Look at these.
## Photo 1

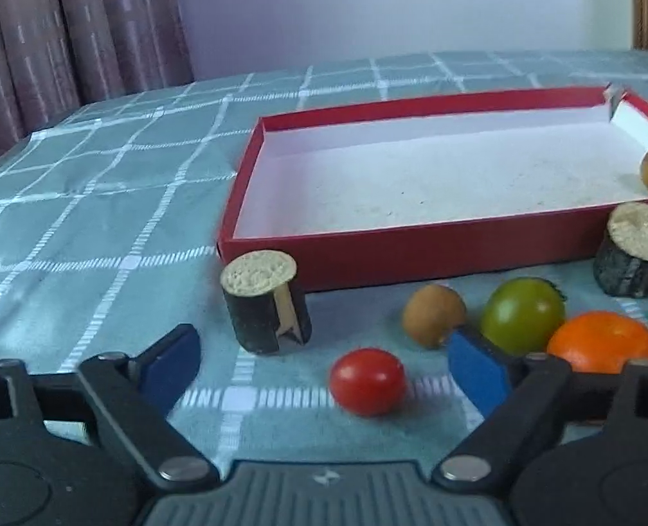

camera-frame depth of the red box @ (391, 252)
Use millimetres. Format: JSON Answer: {"answer_mm": 219}
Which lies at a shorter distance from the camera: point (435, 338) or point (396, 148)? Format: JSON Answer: {"answer": "point (435, 338)"}
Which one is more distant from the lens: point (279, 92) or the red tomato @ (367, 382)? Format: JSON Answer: {"answer": "point (279, 92)"}
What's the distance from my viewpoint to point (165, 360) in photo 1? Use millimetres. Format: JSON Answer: {"answer_mm": 121}
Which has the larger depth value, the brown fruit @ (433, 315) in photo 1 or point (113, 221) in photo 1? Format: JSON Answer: {"answer": "point (113, 221) in photo 1"}
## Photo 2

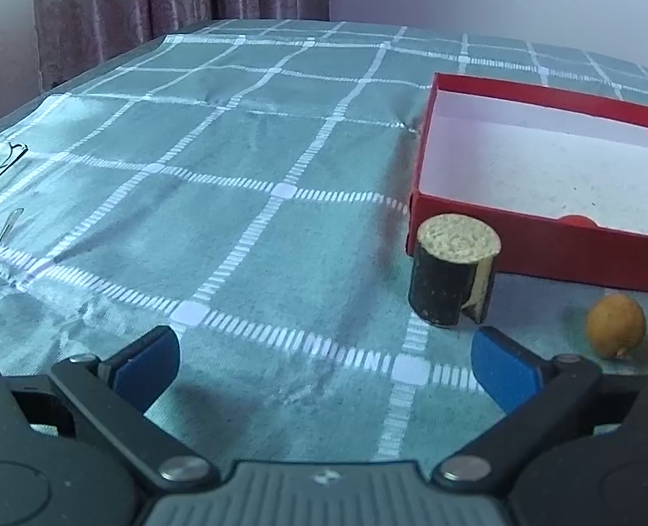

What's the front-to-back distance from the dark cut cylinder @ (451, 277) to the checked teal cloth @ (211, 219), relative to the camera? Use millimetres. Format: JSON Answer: {"answer_mm": 73}
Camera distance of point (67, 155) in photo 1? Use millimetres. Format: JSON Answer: {"answer_mm": 470}
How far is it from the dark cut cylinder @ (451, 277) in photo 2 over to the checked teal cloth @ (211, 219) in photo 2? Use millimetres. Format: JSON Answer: {"answer_mm": 132}
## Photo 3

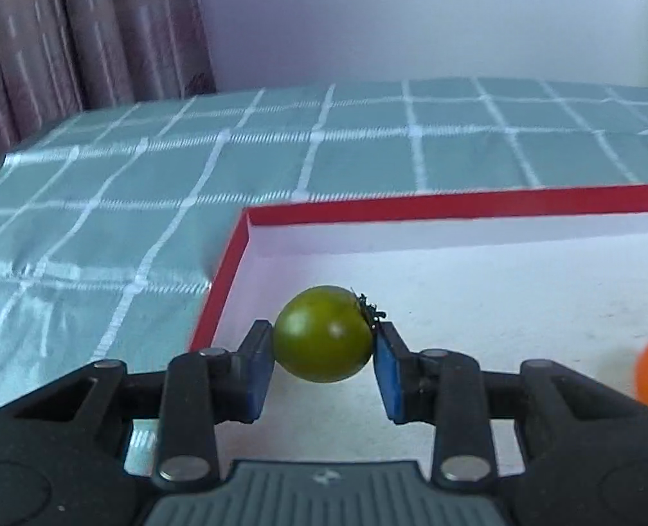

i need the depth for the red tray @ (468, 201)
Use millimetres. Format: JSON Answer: {"answer_mm": 270}
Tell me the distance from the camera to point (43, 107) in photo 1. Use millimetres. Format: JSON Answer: {"answer_mm": 798}
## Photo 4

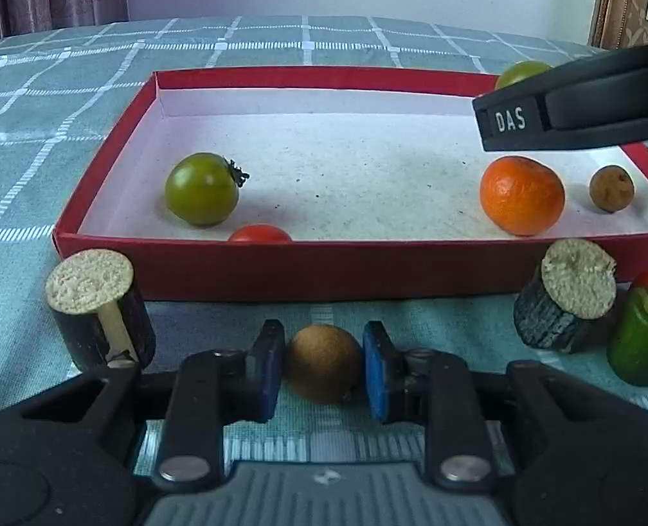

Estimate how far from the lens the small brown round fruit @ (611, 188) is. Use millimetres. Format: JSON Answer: {"answer_mm": 239}
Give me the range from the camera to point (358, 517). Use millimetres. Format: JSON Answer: {"answer_mm": 54}
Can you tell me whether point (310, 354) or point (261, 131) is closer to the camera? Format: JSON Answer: {"answer": "point (310, 354)"}
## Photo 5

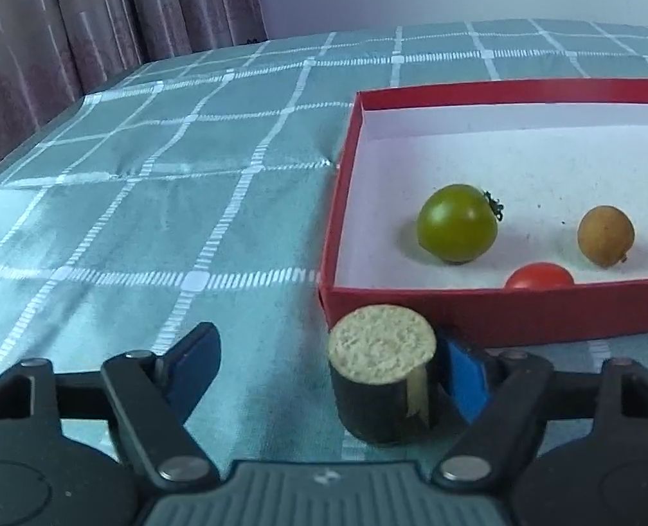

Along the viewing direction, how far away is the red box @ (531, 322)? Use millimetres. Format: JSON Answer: {"answer_mm": 155}
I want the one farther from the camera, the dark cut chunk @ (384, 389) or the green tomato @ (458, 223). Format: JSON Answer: {"answer": "green tomato"}
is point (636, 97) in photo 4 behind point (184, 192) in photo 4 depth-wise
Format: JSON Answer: {"answer": false}
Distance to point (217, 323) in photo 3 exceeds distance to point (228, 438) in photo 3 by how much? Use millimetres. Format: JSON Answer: {"answer_mm": 29}
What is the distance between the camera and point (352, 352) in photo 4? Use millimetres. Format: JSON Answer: {"answer_mm": 143}
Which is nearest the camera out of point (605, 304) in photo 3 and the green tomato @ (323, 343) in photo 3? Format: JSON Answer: {"answer": "green tomato @ (323, 343) in photo 3"}
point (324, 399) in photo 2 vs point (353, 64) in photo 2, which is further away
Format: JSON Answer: {"answer": "point (353, 64) in photo 2"}
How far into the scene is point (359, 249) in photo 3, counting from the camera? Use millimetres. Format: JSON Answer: {"answer_mm": 283}
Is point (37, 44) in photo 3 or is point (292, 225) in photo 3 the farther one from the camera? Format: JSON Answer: {"answer": "point (37, 44) in photo 3"}
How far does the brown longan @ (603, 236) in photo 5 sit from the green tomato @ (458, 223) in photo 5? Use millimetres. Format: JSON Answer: {"answer_mm": 64}
